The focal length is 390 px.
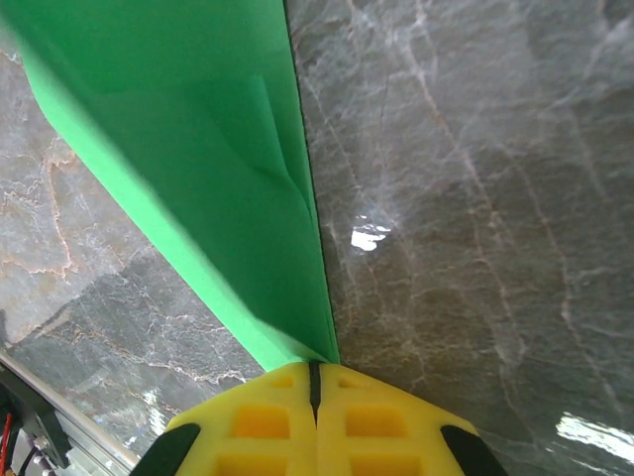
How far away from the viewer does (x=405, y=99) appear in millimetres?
56

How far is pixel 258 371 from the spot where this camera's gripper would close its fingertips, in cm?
2.4

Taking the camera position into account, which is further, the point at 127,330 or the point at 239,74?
the point at 127,330

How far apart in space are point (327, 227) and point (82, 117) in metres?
0.076

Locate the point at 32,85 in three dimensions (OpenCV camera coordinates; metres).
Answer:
(-0.086, -0.044, 0.114)

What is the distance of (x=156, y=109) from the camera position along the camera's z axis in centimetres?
8.4

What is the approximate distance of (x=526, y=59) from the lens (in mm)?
46

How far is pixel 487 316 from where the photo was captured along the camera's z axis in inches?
2.47

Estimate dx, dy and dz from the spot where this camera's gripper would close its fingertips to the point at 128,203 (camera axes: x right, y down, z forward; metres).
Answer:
(-0.055, -0.044, 0.016)

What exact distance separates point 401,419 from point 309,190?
0.146ft

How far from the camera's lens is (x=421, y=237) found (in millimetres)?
64

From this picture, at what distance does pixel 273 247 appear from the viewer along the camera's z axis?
81 millimetres

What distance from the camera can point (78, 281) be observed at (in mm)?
158

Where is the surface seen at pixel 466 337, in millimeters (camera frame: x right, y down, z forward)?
(25, 18, 67)

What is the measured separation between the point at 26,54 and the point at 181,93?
65 mm

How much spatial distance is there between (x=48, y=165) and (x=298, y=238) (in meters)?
0.107

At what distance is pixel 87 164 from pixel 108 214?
0.016 meters

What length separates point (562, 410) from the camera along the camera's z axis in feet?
0.203

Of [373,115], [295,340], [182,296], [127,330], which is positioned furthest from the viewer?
[127,330]

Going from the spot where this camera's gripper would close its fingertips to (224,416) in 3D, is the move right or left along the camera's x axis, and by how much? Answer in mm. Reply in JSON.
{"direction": "left", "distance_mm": 17}

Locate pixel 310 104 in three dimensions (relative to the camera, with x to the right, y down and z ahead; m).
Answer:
(-0.002, -0.022, 0.065)

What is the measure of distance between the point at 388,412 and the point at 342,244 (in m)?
0.032

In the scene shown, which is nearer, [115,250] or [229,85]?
[229,85]

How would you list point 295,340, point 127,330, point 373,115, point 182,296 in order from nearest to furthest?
point 373,115 < point 295,340 < point 182,296 < point 127,330

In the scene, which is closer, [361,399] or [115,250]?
[361,399]

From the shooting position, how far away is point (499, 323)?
6.2 cm

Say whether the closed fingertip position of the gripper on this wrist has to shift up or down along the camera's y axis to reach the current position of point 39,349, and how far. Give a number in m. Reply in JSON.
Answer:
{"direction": "down", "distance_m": 0.038}
